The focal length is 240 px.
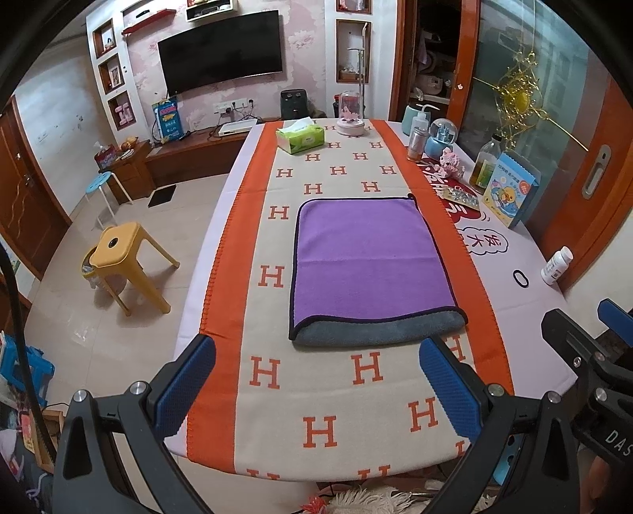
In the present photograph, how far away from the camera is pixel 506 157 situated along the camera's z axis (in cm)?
43.6

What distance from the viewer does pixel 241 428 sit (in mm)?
278

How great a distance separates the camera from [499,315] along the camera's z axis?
1.206 feet

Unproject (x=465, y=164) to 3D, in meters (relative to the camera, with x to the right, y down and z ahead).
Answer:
(0.561, -0.385, 0.720)

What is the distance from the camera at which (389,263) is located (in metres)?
0.44

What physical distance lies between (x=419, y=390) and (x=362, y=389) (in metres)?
0.09

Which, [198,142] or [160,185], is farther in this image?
[160,185]

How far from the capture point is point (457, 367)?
0.08 m

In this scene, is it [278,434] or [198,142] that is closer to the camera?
[278,434]

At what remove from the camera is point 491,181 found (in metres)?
0.52

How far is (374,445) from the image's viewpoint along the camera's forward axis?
0.858 ft

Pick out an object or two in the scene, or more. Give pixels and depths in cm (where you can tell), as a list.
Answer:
- white pill bottle (556,265)
- green tissue box (300,137): 68.3 cm
- hair band (520,278)
- yellow stool (119,259): 88.2 cm
- glass dome (350,115)
- blue box (512,192): 45.9 cm

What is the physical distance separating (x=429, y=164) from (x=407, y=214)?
324mm

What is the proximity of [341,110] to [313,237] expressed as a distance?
1.971 ft

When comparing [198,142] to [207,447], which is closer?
[207,447]

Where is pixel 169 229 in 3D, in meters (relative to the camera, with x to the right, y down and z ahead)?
(-1.130, -0.299, 1.626)

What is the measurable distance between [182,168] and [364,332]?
2.28m

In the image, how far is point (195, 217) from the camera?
1.68 metres
